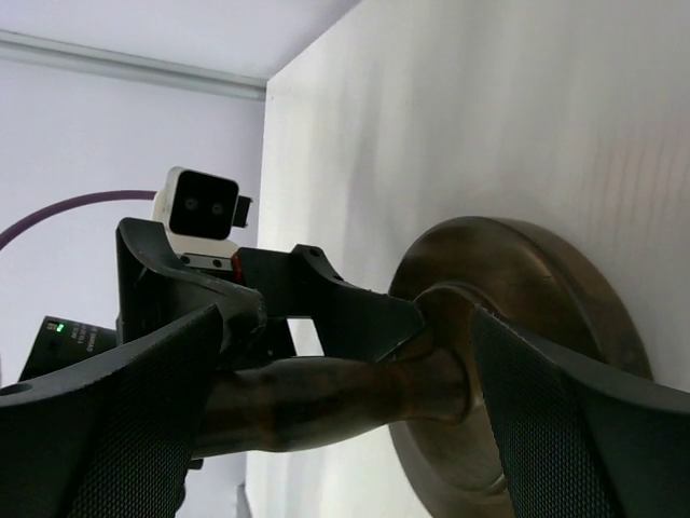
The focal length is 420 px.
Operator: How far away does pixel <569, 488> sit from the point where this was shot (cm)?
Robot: ~8.2 centimetres
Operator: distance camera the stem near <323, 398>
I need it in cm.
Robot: ~16.1 centimetres
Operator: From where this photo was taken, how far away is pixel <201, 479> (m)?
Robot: ~0.781 metres
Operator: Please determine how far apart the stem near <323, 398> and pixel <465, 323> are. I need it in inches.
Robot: ~2.7 inches
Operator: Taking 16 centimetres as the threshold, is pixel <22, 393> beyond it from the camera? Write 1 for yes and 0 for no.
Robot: 0
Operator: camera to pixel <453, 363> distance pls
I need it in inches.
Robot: ~7.3 inches
